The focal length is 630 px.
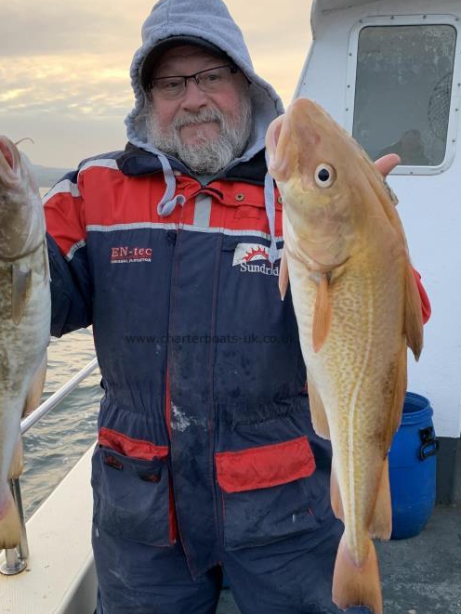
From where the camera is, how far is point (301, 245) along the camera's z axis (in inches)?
61.2

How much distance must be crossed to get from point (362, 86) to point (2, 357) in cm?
376

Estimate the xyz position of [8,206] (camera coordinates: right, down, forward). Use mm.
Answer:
(-530, -239, 1516)

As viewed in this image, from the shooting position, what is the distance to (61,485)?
10.8ft

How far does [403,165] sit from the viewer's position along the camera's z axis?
450cm

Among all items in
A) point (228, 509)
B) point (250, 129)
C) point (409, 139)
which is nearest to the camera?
point (228, 509)

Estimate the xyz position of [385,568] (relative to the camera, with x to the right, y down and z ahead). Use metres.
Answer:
(0.94, 1.58, 3.79)

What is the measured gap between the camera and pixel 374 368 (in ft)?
5.34

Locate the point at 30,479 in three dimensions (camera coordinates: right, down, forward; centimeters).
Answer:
(-257, 222, 798)

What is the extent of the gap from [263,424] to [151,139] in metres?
1.24

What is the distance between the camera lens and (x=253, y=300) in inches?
85.9

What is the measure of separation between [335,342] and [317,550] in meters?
0.98

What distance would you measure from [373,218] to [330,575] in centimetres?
134

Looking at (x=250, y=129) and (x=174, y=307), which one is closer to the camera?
(x=174, y=307)

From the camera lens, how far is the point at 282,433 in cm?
219

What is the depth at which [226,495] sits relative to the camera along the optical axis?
2.14m

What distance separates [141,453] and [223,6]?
1.78 meters

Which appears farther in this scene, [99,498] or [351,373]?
[99,498]

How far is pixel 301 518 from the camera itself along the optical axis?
7.15ft

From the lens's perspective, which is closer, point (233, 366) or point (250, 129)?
point (233, 366)

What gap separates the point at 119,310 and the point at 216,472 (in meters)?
0.66

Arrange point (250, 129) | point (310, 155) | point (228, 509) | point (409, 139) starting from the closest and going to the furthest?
point (310, 155) → point (228, 509) → point (250, 129) → point (409, 139)

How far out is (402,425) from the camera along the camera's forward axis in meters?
4.01
